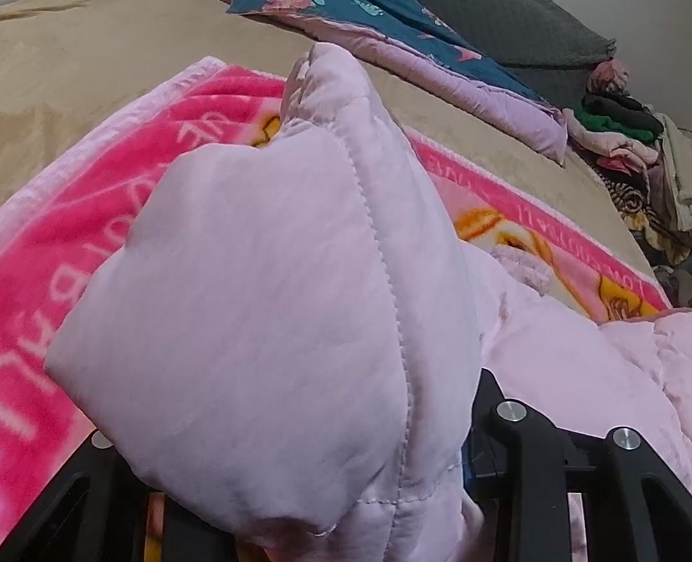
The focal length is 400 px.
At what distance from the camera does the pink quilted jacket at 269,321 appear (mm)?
63
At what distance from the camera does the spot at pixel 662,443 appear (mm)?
106
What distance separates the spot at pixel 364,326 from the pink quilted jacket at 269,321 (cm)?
1.6
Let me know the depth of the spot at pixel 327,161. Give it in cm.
7.5
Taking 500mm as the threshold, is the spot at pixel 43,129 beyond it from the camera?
no
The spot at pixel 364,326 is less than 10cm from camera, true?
yes
